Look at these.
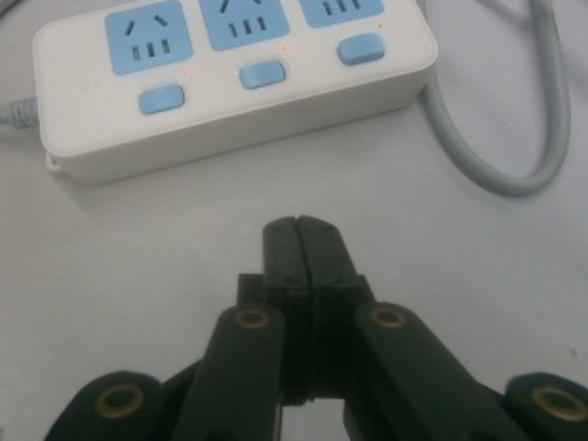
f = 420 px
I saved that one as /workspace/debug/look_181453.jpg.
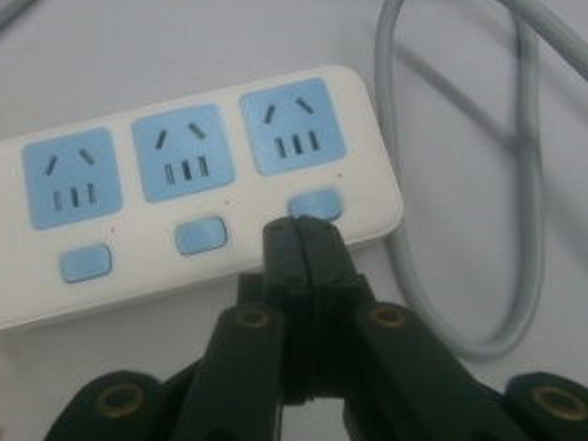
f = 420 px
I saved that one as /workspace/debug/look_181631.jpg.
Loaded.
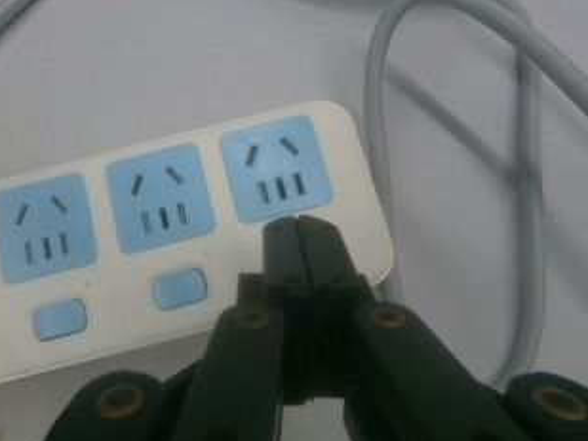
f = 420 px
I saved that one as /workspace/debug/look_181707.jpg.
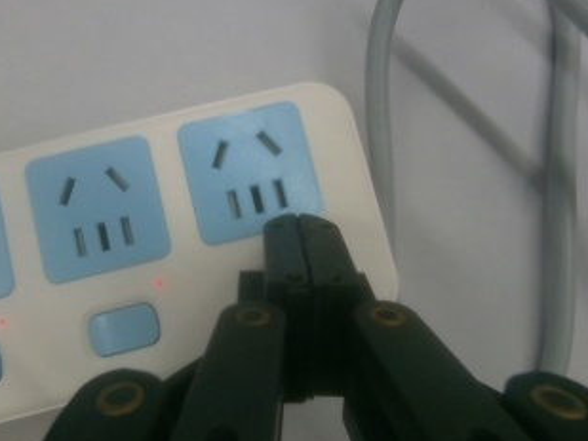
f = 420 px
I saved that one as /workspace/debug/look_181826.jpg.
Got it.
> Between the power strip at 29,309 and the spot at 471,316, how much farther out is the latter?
~4.2 cm
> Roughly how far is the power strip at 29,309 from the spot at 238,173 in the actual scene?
~6.6 cm
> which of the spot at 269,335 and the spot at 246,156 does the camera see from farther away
the spot at 246,156
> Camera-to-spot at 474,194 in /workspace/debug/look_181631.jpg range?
~18.8 cm
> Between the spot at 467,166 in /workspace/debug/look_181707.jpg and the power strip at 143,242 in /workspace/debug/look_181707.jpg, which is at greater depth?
the spot at 467,166 in /workspace/debug/look_181707.jpg
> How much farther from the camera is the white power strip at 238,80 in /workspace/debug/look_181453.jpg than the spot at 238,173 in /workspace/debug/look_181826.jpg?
5.5 cm
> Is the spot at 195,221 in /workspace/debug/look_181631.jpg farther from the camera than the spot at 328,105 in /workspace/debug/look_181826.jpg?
yes
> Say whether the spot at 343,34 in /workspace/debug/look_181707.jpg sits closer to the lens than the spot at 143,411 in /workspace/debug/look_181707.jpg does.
no
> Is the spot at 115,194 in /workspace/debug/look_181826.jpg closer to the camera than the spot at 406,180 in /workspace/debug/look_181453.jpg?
yes
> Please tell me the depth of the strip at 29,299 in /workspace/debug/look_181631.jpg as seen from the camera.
~13.7 cm
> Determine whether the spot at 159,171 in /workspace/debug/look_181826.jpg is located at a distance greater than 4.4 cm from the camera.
yes
